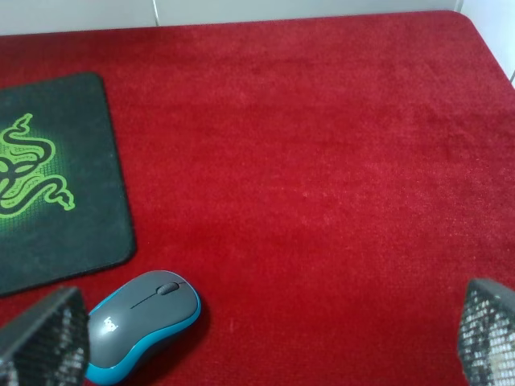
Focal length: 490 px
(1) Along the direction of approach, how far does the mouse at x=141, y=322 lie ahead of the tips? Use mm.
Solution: 187
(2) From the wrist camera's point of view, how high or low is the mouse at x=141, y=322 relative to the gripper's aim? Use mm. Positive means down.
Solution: +144
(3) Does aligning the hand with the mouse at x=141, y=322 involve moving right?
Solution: no
